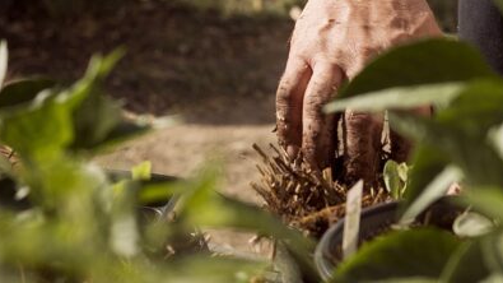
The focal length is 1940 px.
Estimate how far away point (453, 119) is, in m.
1.18
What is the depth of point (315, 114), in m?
1.70
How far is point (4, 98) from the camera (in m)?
1.30
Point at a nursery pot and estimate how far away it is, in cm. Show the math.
Location: (376, 228)
Edge pixels: (315, 255), (453, 203)
Span in the image = √((453 - 315)² + (255 - 203)²) = 147 px
True span ≈ 10.5 cm
Distance = focal length · true span / span in the image = 1940 · 10.5 / 147 = 138.6 cm
